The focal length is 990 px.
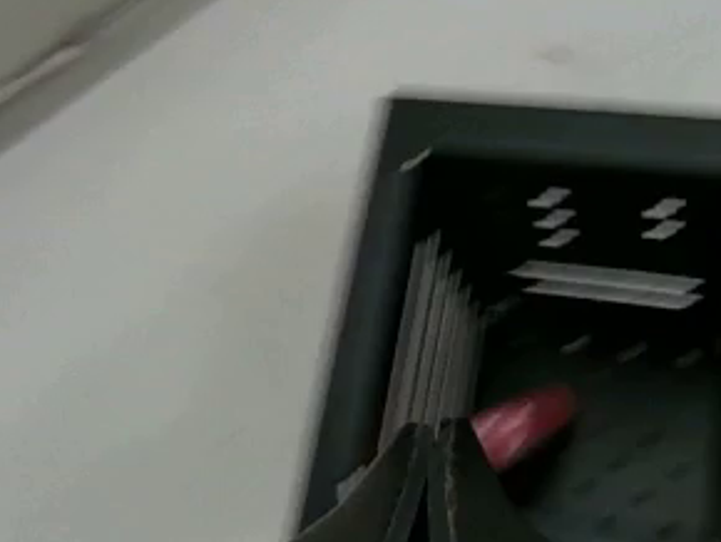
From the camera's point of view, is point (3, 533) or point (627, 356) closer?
point (627, 356)

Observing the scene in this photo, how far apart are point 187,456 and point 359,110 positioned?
0.14 metres

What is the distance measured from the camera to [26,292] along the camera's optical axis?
0.40 meters

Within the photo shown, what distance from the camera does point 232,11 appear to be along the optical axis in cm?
42.2

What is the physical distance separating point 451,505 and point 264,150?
0.30 m

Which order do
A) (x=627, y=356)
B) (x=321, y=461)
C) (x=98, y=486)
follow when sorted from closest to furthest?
(x=321, y=461)
(x=627, y=356)
(x=98, y=486)

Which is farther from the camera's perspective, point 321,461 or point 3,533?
point 3,533

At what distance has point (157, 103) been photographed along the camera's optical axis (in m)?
0.42

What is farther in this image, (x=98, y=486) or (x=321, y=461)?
(x=98, y=486)

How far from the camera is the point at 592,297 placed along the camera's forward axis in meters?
0.28

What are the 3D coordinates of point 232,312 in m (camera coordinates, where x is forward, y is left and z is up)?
(0.371, 0.046, -0.016)

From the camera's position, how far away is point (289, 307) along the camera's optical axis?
365mm

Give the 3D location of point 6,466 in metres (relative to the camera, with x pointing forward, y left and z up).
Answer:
(0.376, 0.130, -0.073)

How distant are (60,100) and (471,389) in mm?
238

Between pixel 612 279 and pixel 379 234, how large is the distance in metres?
0.08

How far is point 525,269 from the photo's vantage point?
0.27 meters

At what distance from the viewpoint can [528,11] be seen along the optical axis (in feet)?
1.25

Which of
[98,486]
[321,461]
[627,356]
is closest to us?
[321,461]

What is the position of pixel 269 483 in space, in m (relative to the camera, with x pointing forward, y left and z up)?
(0.343, 0.031, -0.074)

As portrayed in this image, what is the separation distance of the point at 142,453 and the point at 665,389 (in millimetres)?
187

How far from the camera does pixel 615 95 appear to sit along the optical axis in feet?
1.17

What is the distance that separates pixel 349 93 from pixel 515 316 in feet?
0.43

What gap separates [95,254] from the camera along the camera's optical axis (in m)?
0.40
